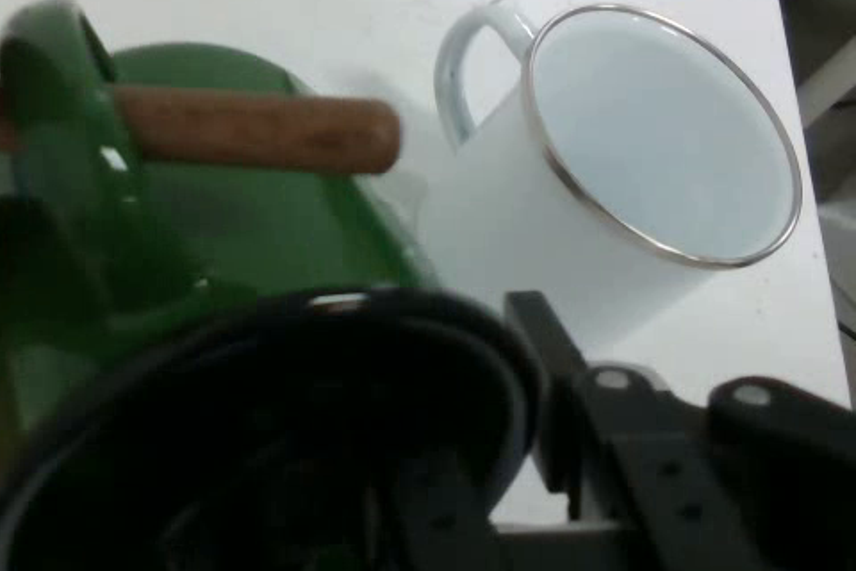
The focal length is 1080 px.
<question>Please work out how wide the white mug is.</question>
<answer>3.7 in</answer>
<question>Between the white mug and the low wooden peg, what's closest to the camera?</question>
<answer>The low wooden peg</answer>
